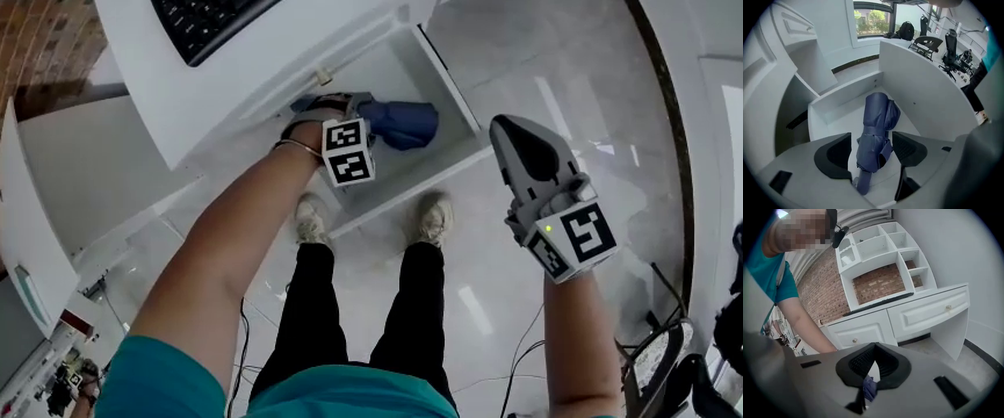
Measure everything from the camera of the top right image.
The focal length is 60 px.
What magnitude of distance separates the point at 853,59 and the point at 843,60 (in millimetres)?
164

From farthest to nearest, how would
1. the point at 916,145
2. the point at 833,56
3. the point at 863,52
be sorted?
the point at 863,52
the point at 833,56
the point at 916,145

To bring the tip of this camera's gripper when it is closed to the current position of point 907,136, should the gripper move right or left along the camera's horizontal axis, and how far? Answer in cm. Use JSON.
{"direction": "right", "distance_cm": 2.8}

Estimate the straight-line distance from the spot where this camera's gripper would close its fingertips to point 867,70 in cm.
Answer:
105.3

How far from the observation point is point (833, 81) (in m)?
0.770

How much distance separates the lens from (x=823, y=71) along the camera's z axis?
0.560 m

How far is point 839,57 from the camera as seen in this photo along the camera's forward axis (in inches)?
30.55

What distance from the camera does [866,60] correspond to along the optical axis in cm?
102.3

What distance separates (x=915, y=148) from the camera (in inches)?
1.50

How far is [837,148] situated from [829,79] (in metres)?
0.944

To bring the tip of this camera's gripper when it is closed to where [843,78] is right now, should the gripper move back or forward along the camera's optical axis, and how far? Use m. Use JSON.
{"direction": "forward", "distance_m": 0.775}

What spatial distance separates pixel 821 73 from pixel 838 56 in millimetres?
442

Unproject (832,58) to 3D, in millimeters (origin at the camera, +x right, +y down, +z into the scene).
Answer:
(-643, -727, 724)

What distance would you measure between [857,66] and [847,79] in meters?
0.346

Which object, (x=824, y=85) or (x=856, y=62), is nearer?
(x=824, y=85)

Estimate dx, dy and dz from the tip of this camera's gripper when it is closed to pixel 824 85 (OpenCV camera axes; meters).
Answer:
(-0.701, -0.329, 0.611)

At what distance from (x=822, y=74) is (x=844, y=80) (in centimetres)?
32.8

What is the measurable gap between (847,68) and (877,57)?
24.94 inches

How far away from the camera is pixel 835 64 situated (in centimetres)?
82.7

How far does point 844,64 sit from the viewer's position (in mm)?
912

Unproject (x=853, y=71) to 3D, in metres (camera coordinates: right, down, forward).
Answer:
(-0.348, -0.572, 0.957)

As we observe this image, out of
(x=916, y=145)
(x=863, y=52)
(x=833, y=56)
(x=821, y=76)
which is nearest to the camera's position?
(x=916, y=145)

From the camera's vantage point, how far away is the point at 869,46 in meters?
0.844

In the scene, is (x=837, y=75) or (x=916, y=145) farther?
(x=837, y=75)

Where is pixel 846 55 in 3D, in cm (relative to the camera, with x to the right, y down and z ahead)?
(-45.0, -80.3, 79.8)

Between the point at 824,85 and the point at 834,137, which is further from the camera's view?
the point at 824,85

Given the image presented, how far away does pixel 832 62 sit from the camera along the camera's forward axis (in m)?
0.788
